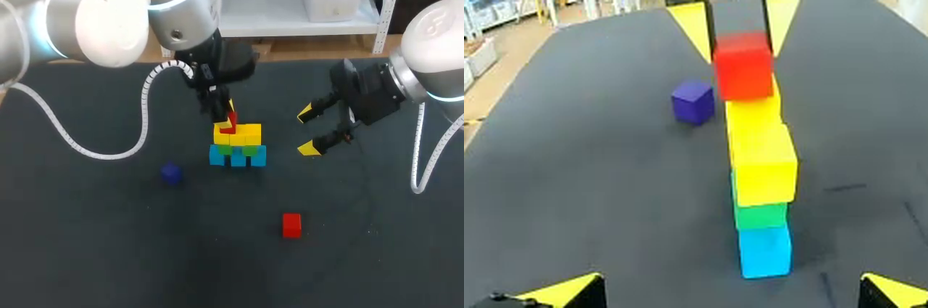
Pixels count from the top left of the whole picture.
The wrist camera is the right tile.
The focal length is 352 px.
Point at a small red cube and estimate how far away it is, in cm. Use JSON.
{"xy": [743, 68], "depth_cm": 18.6}
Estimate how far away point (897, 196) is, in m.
0.261
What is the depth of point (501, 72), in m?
2.391
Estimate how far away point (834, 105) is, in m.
0.360
